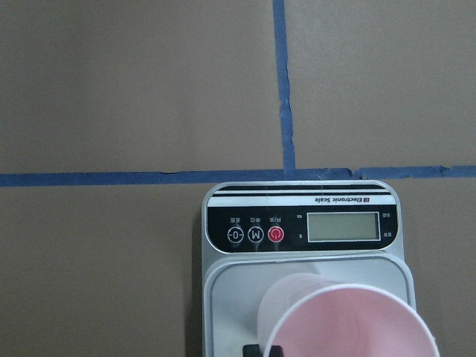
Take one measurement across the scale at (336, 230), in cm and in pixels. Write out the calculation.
Physical size ≈ 14.1 cm
Edges: (202, 270), (407, 266)
Size in the image = √((407 - 202)² + (270 - 266)²) = 205 px
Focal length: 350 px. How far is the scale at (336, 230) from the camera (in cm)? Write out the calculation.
Depth = focal length · physical size / size in the image = 350 · 14.1 / 205 = 24.1 cm
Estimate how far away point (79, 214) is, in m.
0.262
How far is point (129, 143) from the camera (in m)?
0.271
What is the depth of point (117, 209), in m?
0.264
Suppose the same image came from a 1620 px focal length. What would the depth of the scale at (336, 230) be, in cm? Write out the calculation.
Depth = focal length · physical size / size in the image = 1620 · 14.1 / 205 = 111.4 cm
